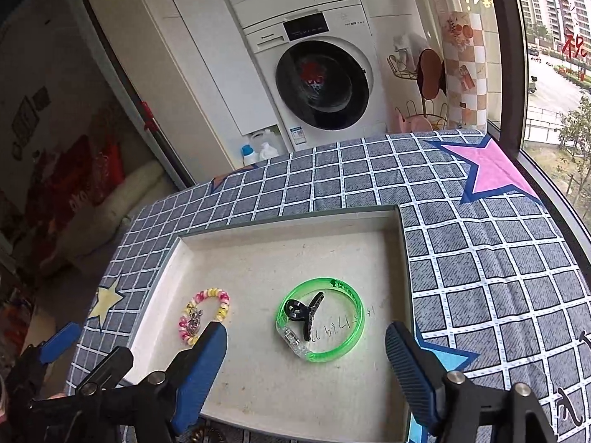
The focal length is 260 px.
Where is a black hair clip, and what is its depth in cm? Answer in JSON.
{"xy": [296, 310], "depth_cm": 21.7}
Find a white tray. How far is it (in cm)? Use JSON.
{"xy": [350, 398], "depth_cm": 17.2}
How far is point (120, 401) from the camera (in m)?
0.058
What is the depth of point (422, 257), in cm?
23.0
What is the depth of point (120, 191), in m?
0.962
